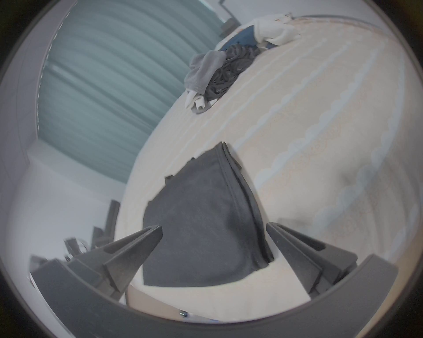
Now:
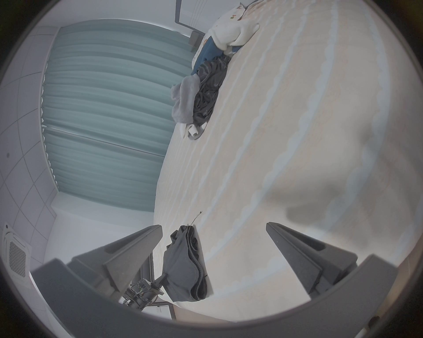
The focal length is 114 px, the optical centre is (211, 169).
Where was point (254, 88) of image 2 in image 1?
[280, 80]
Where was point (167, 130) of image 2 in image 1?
[165, 103]
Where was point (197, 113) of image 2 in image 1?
[212, 86]
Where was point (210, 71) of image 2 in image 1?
[239, 54]
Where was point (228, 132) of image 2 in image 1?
[241, 111]
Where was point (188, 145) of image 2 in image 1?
[188, 117]
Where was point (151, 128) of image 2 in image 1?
[151, 97]
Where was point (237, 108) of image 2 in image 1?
[257, 93]
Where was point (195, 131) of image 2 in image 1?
[202, 104]
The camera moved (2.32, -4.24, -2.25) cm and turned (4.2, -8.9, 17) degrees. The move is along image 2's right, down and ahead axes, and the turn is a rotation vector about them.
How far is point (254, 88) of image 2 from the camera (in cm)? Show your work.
Same point in image 1: (280, 80)
Lens distortion: too large to triangulate
Depth by eye ≈ 18.7 cm
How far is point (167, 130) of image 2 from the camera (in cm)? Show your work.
Same point in image 1: (165, 103)
Lens distortion: too large to triangulate
Depth by eye ≈ 154.6 cm
